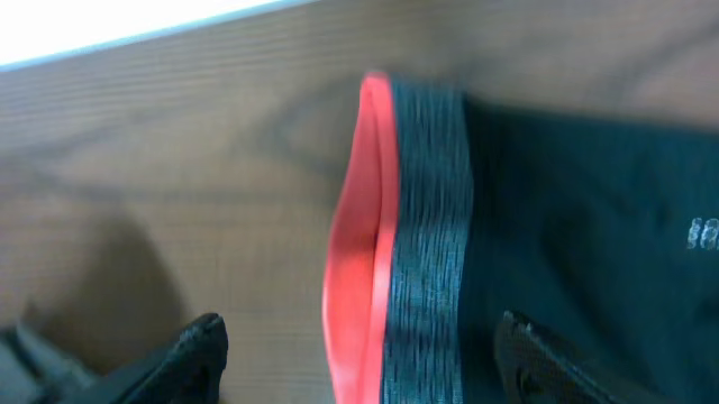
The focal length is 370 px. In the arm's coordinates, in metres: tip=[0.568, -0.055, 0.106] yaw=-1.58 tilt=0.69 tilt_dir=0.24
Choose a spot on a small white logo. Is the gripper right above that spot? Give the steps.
Small white logo: pixel (700, 235)
Spot straight below the gripper: (397, 306)
Error right in the image ≈ 0.148 m
Error up in the image ≈ 0.035 m
Image right, in the arm's axes = (cos(yaw), sin(yaw)) = (cos(-1.58), sin(-1.58)) = (-0.009, -1.000)
Image up, in the arm's axes = (-sin(yaw), cos(yaw)) = (1.000, -0.009)
Move = error right * image right + error up * image up = 0.148 * (-0.009, -1.000) + 0.035 * (1.000, -0.009) = (0.034, -0.148) m
Target = tip + move = (0.568, -0.055) + (0.034, -0.148) = (0.602, -0.203) m
Length of the move = sqrt(0.034^2 + (-0.148)^2) = 0.152 m
Lined up (within 0.02 m)? 0.152 >= 0.02, so no
